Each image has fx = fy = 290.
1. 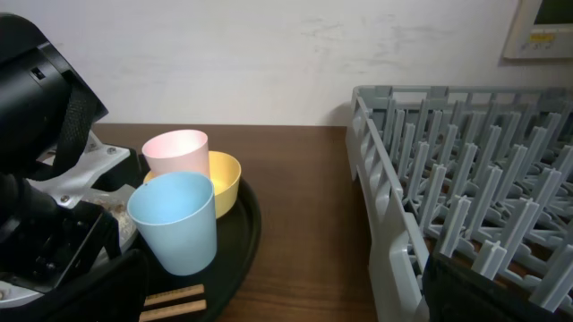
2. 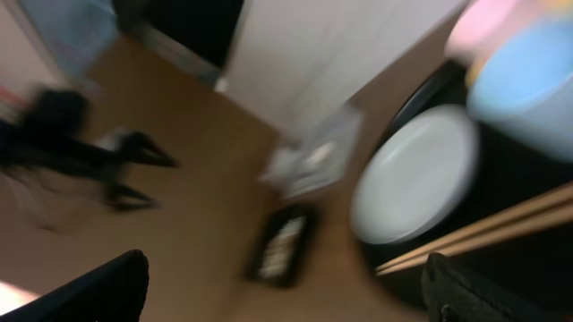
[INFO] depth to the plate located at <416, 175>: 37.6 centimeters
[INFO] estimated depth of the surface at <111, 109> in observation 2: 92.0 centimeters
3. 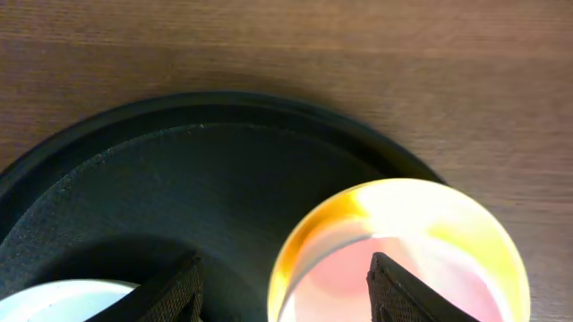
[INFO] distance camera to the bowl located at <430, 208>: 13.3 centimeters
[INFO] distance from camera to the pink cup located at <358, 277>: 17.4 centimeters
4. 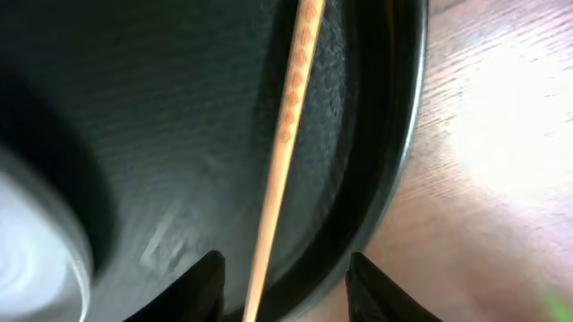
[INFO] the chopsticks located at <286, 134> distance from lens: 12.6 centimeters
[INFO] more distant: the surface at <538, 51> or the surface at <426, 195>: the surface at <426, 195>
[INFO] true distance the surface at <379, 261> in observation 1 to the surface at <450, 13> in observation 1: 46.6 centimeters
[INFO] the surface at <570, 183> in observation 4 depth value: 14.6 centimeters
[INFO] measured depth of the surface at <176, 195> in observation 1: 30.3 centimeters
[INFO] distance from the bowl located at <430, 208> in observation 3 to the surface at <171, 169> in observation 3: 14.7 centimeters
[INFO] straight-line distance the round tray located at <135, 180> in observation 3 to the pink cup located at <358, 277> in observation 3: 15.0 centimeters
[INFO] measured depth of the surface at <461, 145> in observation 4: 13.4 centimeters
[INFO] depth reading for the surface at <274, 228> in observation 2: 78.6 centimeters
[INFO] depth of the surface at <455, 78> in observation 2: 40.6 centimeters
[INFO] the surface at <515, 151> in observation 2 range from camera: 26.6 centimeters
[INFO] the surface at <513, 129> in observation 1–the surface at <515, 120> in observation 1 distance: 1.4 centimeters
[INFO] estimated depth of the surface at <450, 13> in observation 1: 49.8 centimeters
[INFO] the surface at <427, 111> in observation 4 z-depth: 12.5 centimeters
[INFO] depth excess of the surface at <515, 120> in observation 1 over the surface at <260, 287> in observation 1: 16.7 centimeters
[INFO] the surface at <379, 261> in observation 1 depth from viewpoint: 26.0 centimeters
